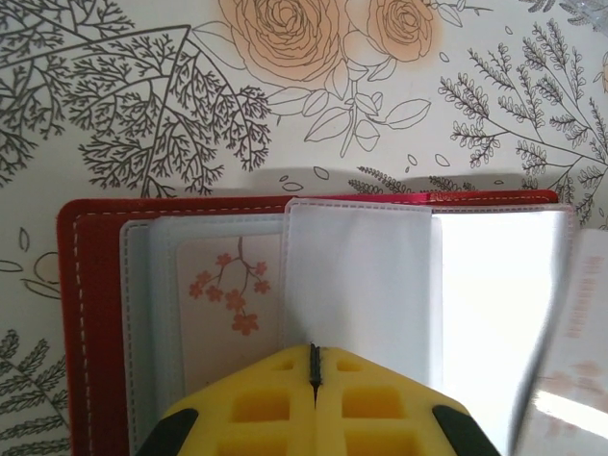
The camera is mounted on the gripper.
The 3D distance between the point at (280, 343) and the point at (400, 94) comes to 88 millimeters.
Between the point at (380, 285) and the point at (57, 360), the distance is 80 millimeters.
Weighing the point at (122, 13) against the point at (331, 142) for camera distance, the nearer is the point at (122, 13).
The point at (380, 285) appears at a camera distance of 103 millimeters.
Of the point at (280, 343) and the point at (400, 94), the lower depth value goes to the point at (280, 343).
Seen from the camera, the point at (57, 360) lies at a depth of 84 millimeters.
The distance between the lens and the point at (190, 198) is 96 millimeters.
The distance from the point at (331, 142) to the point at (190, 198) is 45 millimeters.
